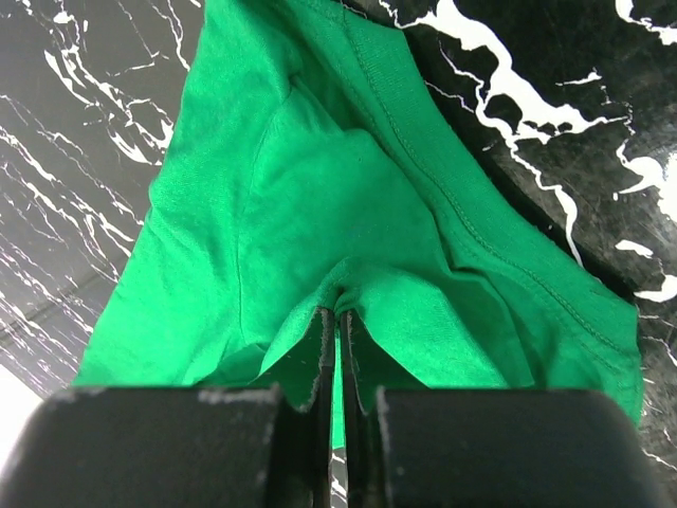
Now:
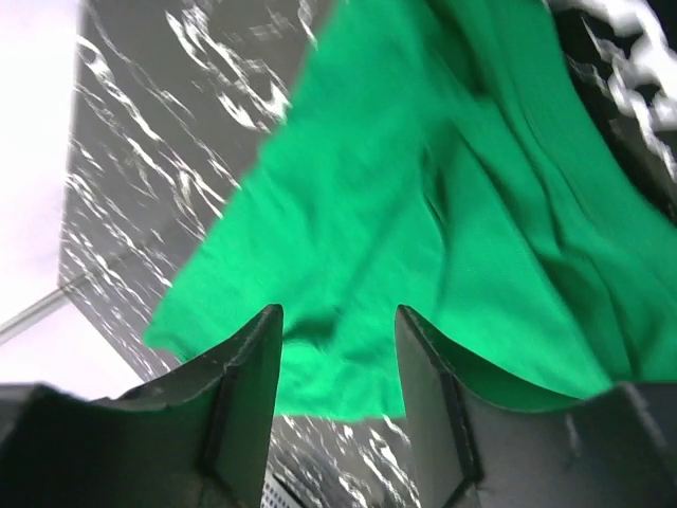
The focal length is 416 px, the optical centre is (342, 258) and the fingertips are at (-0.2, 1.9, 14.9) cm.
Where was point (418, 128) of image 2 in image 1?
[297, 157]
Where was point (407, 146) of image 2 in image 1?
[292, 175]
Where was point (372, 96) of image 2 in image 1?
[248, 126]
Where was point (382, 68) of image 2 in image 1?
[251, 98]
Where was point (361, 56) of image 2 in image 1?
[230, 87]
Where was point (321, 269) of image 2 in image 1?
[234, 306]
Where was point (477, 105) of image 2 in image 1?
[351, 135]
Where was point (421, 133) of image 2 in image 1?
[301, 162]
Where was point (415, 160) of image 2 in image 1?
[302, 188]
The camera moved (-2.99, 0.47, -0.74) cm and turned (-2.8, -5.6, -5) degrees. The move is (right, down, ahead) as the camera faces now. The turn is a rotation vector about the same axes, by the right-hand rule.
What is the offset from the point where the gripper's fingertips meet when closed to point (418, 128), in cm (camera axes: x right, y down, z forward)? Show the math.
Match in image 1: (297, 157)
Lens distortion: small
With the camera's turn undone = (297, 157) rotated by (2.8, 5.6, 5) degrees = (347, 134)
Parallax in x = 347 − 418 = -71 px
Pixels from centre = 347 − 342 = 5 px
Depth = (focal length × move right − pixels from centre × move ahead) ÷ parallax = (416 × (-2.99) − 5 × (-0.74)) ÷ (-71) = (-1243.84 − (-3.7)) ÷ (-71) = -1240.14 ÷ (-71) = 17.5 cm
Right of the camera = (x − centre x) × depth ÷ focal length = (418 − 342) × 17.5 ÷ 416 = 3.2 cm
Down from the camera = (y − centre y) × depth ÷ focal length = (128 − 258) × 17.5 ÷ 416 = -5.5 cm
From the fingertips = (right, down, depth) − fingertips = (3.2, -5.5, 17.5) − (-0.2, 1.9, 14.9) = (3.4, -7.4, 2.6) cm
Between the fingers? no
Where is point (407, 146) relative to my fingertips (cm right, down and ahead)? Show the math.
Match in image 1: (292, 175)
Lens distortion: small
With the camera's turn undone = (292, 175) rotated by (2.8, 5.6, 5) degrees = (341, 152)
Parallax in x = 341 − 407 = -66 px
Pixels from centre = 341 − 342 = -1 px
Depth = (focal length × move right − pixels from centre × move ahead) ÷ parallax = (416 × (-2.99) − (-1) × (-0.74)) ÷ (-66) = (-1243.84 − 0.74) ÷ (-66) = -1244.58 ÷ (-66) = 18.9 cm
Right of the camera = (x − centre x) × depth ÷ focal length = (407 − 342) × 18.9 ÷ 416 = 3.0 cm
Down from the camera = (y − centre y) × depth ÷ focal length = (146 − 258) × 18.9 ÷ 416 = -5.1 cm
From the fingertips = (right, down, depth) − fingertips = (3.0, -5.1, 18.9) − (-0.2, 1.9, 14.9) = (3.2, -7.0, 4.0) cm
Between the fingers? no
